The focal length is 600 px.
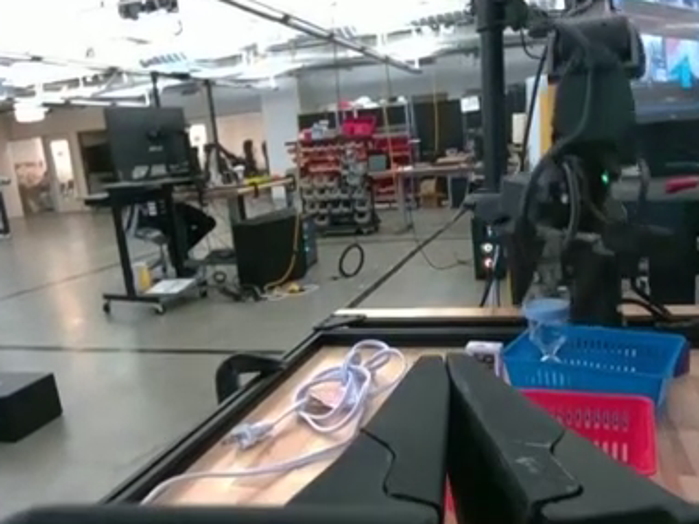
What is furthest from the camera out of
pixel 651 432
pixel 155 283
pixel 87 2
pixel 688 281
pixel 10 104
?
pixel 10 104

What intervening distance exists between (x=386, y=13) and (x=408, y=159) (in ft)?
4.013

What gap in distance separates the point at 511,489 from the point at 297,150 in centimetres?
545.7

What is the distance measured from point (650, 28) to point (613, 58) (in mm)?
746

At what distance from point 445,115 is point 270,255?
199.0 cm

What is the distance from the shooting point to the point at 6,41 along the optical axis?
5.116 meters

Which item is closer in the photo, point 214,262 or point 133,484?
point 133,484

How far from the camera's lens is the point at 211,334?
3.683m

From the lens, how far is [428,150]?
17.458 feet

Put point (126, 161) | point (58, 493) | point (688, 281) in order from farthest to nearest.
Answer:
point (126, 161) → point (58, 493) → point (688, 281)

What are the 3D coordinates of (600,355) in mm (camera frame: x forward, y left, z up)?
(594, -258, -96)

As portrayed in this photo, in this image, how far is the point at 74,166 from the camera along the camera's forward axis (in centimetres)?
571.9

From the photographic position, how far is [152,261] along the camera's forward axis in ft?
15.516

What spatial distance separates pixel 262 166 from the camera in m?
5.492

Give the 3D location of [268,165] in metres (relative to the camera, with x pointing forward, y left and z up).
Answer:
(5.498, 0.724, 0.875)

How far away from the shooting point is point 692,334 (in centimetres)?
66.3

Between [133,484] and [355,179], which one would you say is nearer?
[133,484]

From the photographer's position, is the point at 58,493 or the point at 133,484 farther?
the point at 58,493

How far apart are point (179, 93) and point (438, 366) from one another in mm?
5693

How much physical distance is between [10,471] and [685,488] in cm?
251.7

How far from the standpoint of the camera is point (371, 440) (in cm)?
7.1

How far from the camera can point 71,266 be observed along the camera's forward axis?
5.538 m

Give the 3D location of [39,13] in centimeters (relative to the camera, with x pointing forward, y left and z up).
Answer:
(509.0, 253.3, 203.6)
